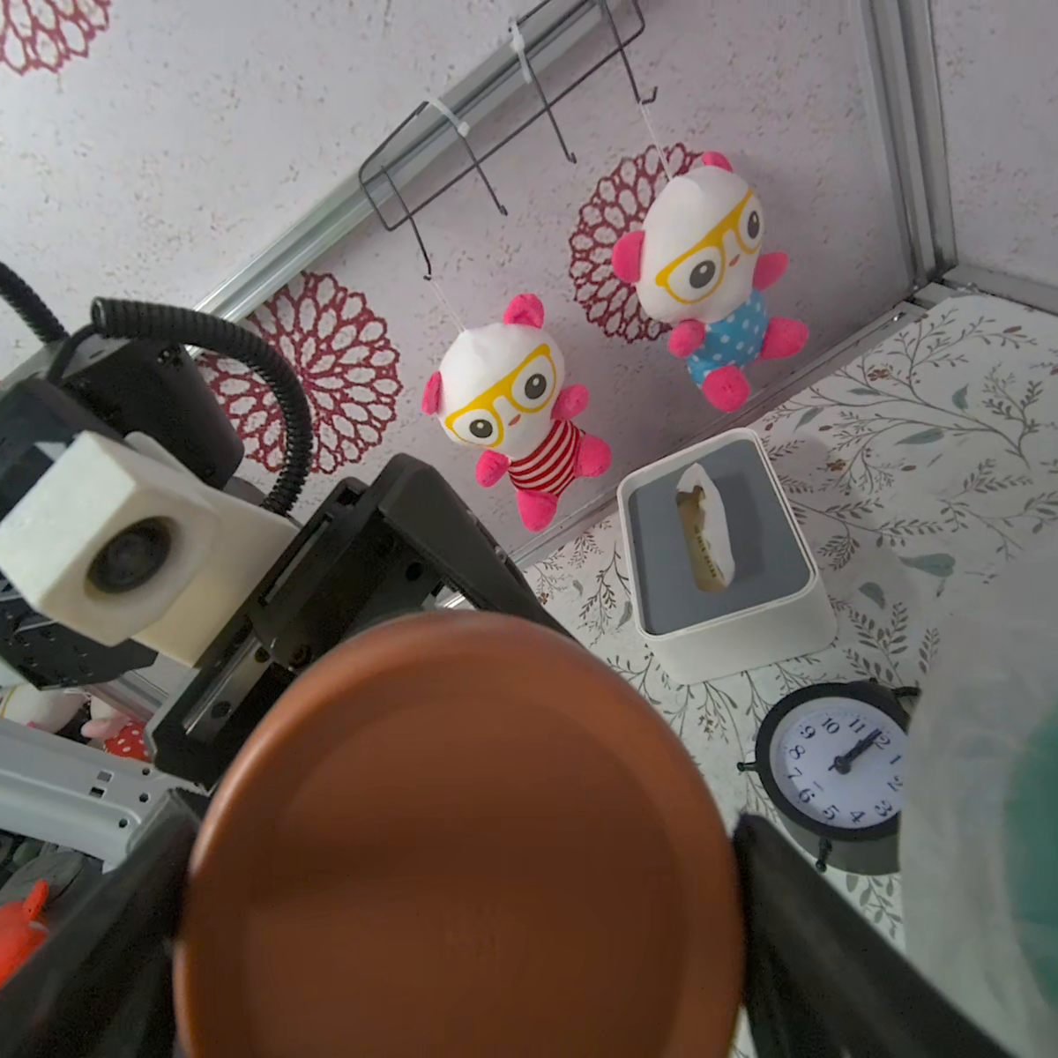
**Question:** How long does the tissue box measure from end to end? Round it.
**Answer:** Probably 7 in.

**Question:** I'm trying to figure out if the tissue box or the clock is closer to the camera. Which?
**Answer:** The clock is nearer.

